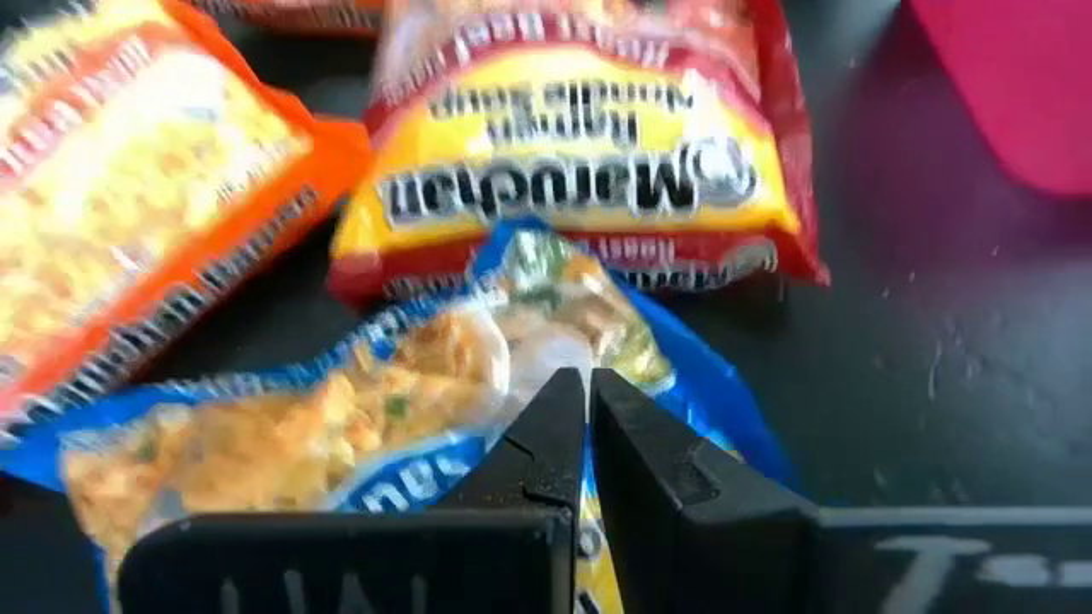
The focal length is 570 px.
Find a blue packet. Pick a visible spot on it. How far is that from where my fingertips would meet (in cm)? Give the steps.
Where the fingertips would meet: at (602, 401), depth ≈ 10.9 cm
Blue packet: at (377, 420), depth ≈ 11.2 cm
Ahead = object depth - fingertip depth = 11.2 - 10.9 = 0.3 cm
Right of the fingertips ≈ -4.4 cm
Down from the fingertips ≈ 0.4 cm
Straight-line distance = sqrt(ahead^2 + right^2 + down^2) = sqrt(0.3^2 + (-4.4)^2 + 0.4^2) = 4.4 cm
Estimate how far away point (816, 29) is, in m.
0.217
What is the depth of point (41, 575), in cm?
13.6
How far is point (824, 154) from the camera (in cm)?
18.9
